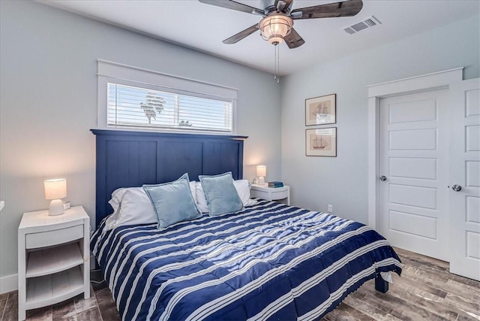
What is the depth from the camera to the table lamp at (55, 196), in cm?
219.5
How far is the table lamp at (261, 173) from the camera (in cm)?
402.0
